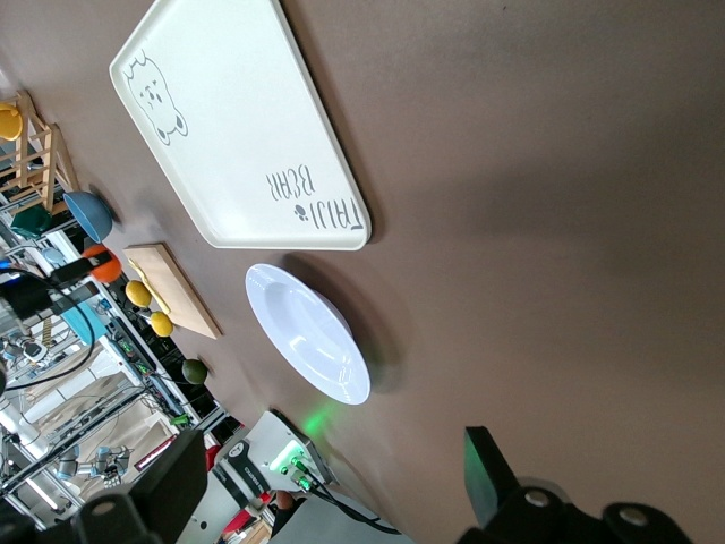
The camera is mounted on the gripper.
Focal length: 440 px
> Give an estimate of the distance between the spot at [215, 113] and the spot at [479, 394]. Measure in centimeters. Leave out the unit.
39.3
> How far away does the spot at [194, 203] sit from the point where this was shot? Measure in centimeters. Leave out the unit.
63.1
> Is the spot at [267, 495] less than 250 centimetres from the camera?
Yes
